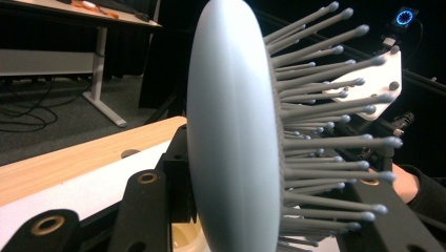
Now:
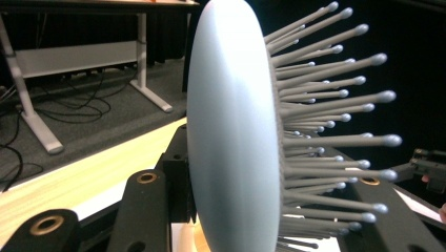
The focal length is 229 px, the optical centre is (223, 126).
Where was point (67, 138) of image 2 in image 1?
[1, 147]
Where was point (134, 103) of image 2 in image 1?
[84, 115]
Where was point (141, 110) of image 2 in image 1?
[92, 123]
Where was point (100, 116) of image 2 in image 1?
[43, 126]
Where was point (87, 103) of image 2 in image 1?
[29, 111]
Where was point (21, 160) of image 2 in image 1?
out of view
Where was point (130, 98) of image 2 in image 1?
[81, 110]
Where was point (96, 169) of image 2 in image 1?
[39, 169]
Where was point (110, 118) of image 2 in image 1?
[56, 129]
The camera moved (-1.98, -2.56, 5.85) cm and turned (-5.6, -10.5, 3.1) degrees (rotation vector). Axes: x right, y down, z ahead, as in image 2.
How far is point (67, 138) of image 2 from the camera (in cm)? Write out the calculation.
Same point in image 1: (1, 147)
Lens distortion: small
Without the rotation = (1, 147) rotated by (5.6, 10.5, -3.1) degrees = (72, 132)
Shift in y = 132 − 138 = -6 px, too small to triangulate
Estimated depth ≈ 127.8 cm
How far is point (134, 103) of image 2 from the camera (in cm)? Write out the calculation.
Same point in image 1: (84, 115)
Lens distortion: small
Without the rotation = (84, 115) rotated by (5.6, 10.5, -3.1) degrees = (134, 100)
Shift in y = 100 − 103 = -3 px, too small to triangulate
Estimated depth ≈ 165.4 cm
